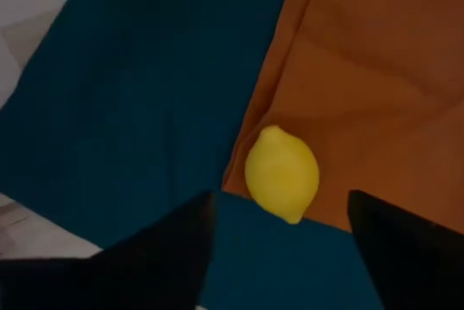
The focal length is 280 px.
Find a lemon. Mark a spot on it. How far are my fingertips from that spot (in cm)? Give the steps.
Where the fingertips would meet: pixel (283, 206), depth ≈ 11.0 cm
Lemon: pixel (281, 175), depth ≈ 17.0 cm
Forward = object depth − fingertip depth = 17.0 − 11.0 = 6.0 cm
Right of the fingertips ≈ 0.4 cm
Down from the fingertips ≈ -0.8 cm
Distance = √(forward² + right² + down²) = √(6.0² + 0.4² + (-0.8)²) = 6.1 cm
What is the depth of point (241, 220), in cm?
20.1
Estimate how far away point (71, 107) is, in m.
0.17
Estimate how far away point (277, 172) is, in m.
0.17
